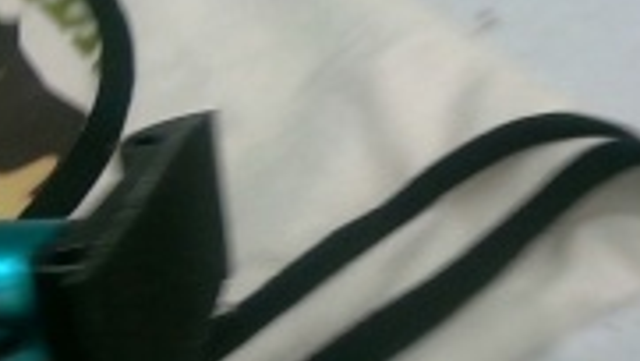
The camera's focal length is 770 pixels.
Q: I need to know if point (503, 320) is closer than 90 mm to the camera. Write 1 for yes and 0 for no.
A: 0
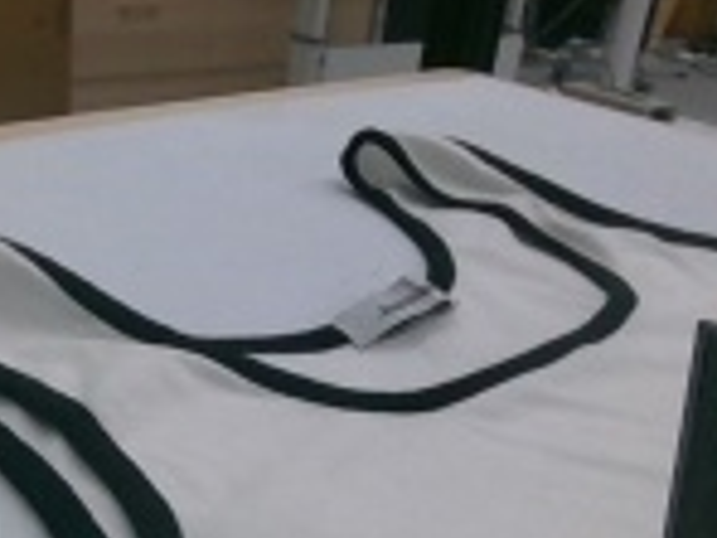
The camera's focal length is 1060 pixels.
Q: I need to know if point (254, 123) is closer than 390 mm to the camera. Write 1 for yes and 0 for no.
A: 0
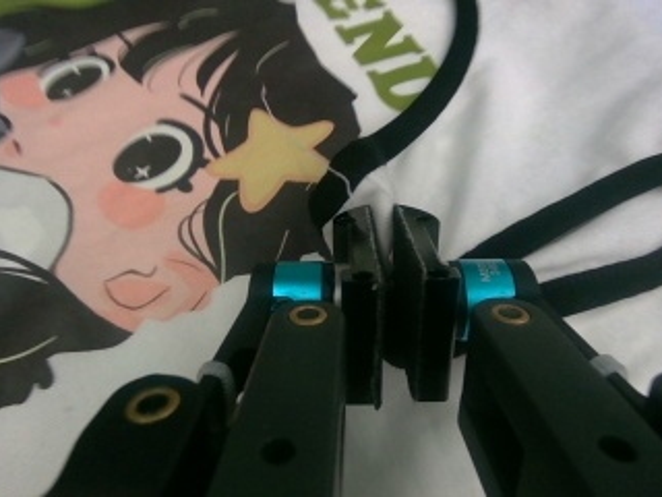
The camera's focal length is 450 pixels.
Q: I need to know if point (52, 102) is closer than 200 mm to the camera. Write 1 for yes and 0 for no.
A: 1
